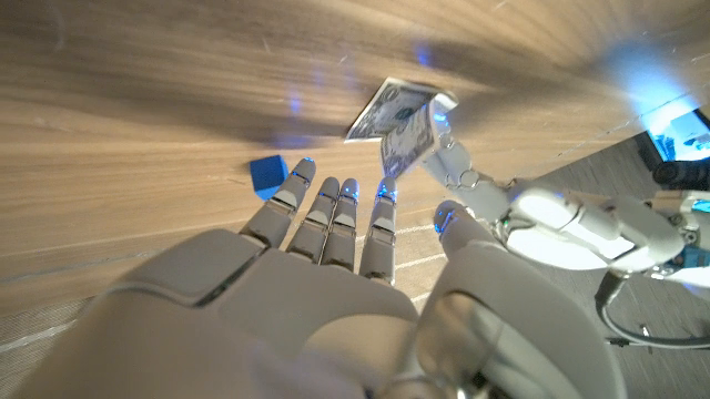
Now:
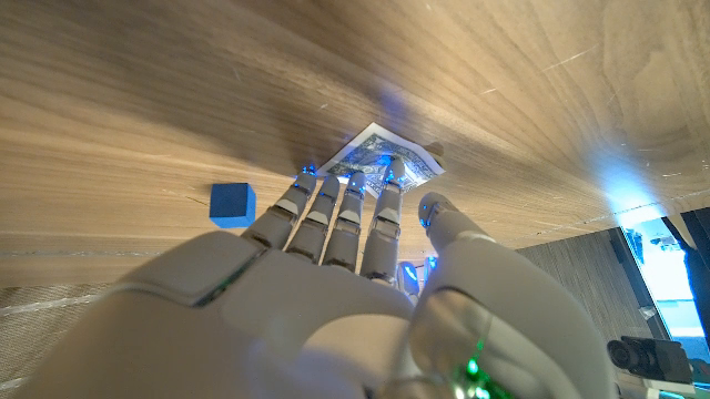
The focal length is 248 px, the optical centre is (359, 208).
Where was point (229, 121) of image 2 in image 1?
[261, 94]
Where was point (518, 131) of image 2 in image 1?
[531, 42]
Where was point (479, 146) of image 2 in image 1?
[493, 69]
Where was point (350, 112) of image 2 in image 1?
[367, 60]
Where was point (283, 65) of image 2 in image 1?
[305, 25]
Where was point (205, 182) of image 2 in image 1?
[243, 161]
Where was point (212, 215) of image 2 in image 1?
[257, 189]
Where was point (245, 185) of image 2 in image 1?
[278, 157]
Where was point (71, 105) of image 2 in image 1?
[132, 108]
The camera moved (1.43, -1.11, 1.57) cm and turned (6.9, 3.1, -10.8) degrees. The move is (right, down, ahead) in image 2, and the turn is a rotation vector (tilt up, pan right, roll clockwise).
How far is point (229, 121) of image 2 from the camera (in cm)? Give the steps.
In image 1: (261, 94)
Lens distortion: small, but non-square pixels can throw off triangulation
Estimated depth: about 12.6 cm
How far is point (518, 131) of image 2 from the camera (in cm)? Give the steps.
In image 1: (531, 42)
Lens distortion: small, but non-square pixels can throw off triangulation
Estimated depth: about 16.0 cm
